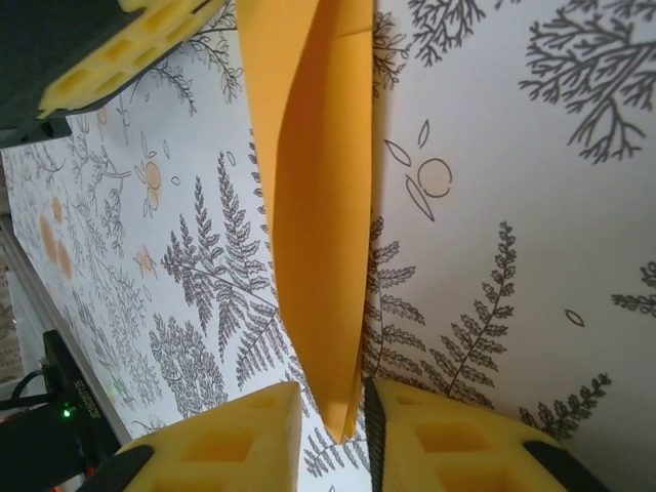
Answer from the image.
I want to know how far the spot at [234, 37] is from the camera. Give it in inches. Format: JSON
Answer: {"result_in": 4.3}
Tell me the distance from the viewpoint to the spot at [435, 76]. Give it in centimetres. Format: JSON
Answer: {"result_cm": 7.2}
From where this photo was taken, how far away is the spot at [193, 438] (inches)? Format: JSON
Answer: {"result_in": 2.6}
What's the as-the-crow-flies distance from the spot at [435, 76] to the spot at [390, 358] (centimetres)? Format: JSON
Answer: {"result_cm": 6.1}
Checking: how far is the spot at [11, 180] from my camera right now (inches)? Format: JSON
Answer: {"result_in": 15.1}
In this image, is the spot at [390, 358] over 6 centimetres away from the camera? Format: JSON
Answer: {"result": true}
